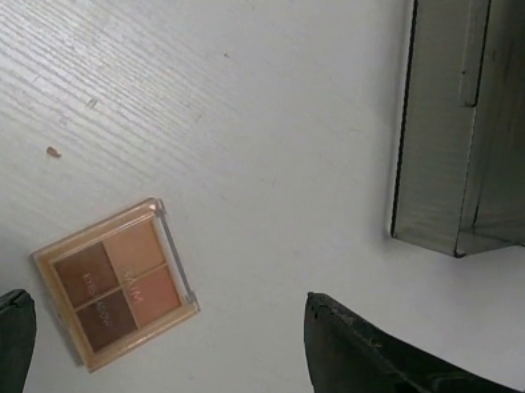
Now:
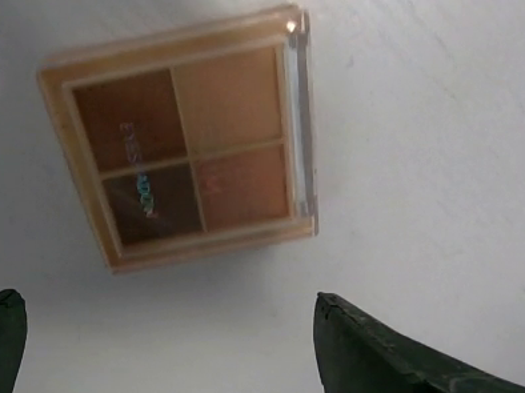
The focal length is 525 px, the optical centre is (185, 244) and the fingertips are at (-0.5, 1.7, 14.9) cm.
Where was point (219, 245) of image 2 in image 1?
[149, 334]
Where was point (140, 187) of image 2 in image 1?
[99, 308]
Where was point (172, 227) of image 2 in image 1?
[120, 331]
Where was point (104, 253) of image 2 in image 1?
[83, 360]
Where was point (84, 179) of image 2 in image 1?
[66, 314]
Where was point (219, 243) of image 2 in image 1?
[148, 332]
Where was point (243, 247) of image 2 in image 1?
[162, 332]
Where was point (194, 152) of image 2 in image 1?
[123, 282]
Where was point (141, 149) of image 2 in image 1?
[96, 287]
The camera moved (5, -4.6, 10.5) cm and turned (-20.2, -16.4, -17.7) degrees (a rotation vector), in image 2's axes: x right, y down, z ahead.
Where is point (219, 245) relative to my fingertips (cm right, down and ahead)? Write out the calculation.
Same point in image 1: (149, 334)
Lens distortion: small
Corrected for the turn = (149, 334) rotated by (20.2, 16.4, 17.7) degrees = (303, 157)
Parallax in y = 157 - 245 = -88 px
Pixels from centre = 157 - 244 = -87 px
Depth = (focal length * move down - pixels from centre * move ahead) / parallax = (525 * (-4.6) - (-87) * 10.5) / (-88) = (-2415 - (-913.5)) / (-88) = -1501.5 / (-88) = 17.1 cm
Right of the camera = (x - centre x) * depth / focal length = (219 - 185) * 17.1 / 525 = 1.1 cm
Down from the camera = (y - centre y) * depth / focal length = (245 - 244) * 17.1 / 525 = 0.0 cm
From the fingertips = (right, down, depth) - fingertips = (1.1, 0.0, 17.1) - (-0.5, 1.7, 14.9) = (1.6, -1.7, 2.2) cm
Would the fingertips close on that exact spot? no
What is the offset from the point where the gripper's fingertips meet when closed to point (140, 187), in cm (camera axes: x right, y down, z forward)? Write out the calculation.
Same point in image 1: (99, 308)
Lens distortion: small
Corrected for the turn = (99, 308) rotated by (20.2, 16.4, 17.7) degrees = (263, 116)
Parallax in x = 263 - 140 = 123 px
Pixels from centre = 263 - 185 = 78 px
Depth = (focal length * move right - pixels from centre * move ahead) / parallax = (525 * 5 - 78 * 10.5) / 123 = (2625 - 819) / 123 = 1806 / 123 = 14.7 cm
Right of the camera = (x - centre x) * depth / focal length = (140 - 185) * 14.7 / 525 = -1.3 cm
Down from the camera = (y - centre y) * depth / focal length = (187 - 244) * 14.7 / 525 = -1.6 cm
From the fingertips = (right, down, depth) - fingertips = (-1.3, -1.6, 14.7) - (-0.5, 1.7, 14.9) = (-0.8, -3.3, -0.2) cm
Would the fingertips close on that exact spot? no
